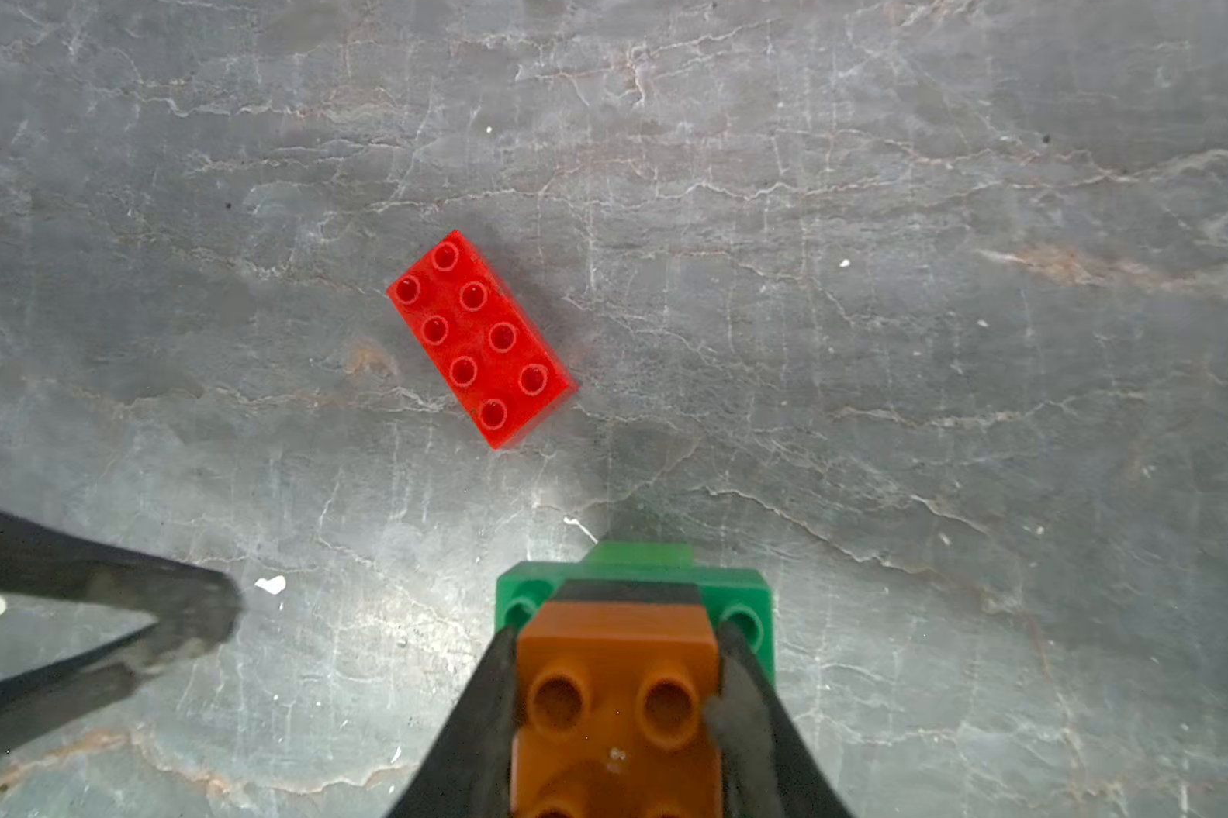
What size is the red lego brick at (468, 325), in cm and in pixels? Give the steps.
True size ≈ 6.5 cm
Endpoints: (420, 259), (538, 422)
Apparent size = sqrt((538 - 420)^2 + (422 - 259)^2) = 201 px
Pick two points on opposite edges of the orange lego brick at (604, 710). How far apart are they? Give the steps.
True size ≈ 2.6 cm
Endpoints: (524, 710), (701, 710)
Apparent size = 701 - 524 = 177 px
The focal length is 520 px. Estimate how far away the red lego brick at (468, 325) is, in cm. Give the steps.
Distance = focal length * true size / apparent size = 520 * 6.5 / 201 = 16.8 cm
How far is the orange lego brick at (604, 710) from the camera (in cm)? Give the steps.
Distance = focal length * true size / apparent size = 520 * 2.6 / 177 = 7.6 cm
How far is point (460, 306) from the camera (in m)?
0.172
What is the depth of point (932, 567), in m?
0.165
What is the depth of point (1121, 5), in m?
0.176
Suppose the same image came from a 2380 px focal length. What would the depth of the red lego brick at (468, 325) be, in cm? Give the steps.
Distance = focal length * true size / apparent size = 2380 * 6.5 / 201 = 77.0 cm
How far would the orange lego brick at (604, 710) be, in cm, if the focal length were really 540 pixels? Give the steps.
Distance = focal length * true size / apparent size = 540 * 2.6 / 177 = 7.9 cm
